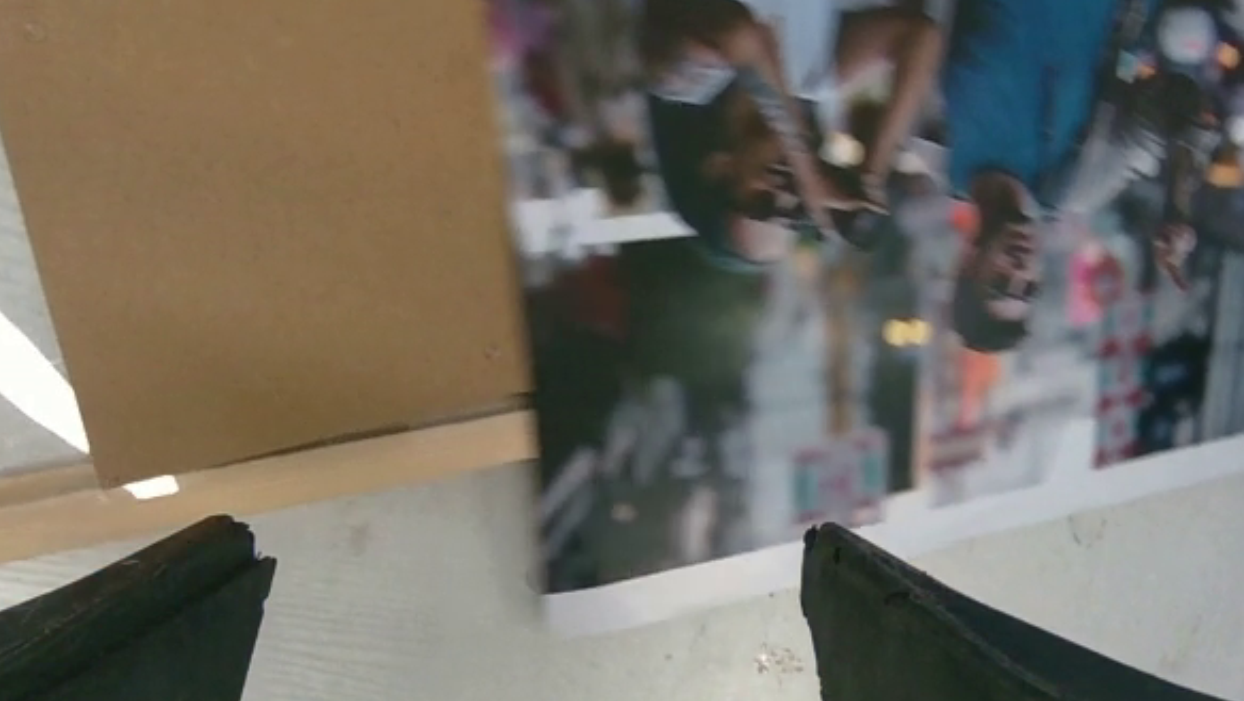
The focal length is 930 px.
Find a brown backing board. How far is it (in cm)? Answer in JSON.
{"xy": [233, 60], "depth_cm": 23.2}
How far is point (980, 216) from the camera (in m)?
0.32
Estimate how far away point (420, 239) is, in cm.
25.3
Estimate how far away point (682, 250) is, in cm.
28.0
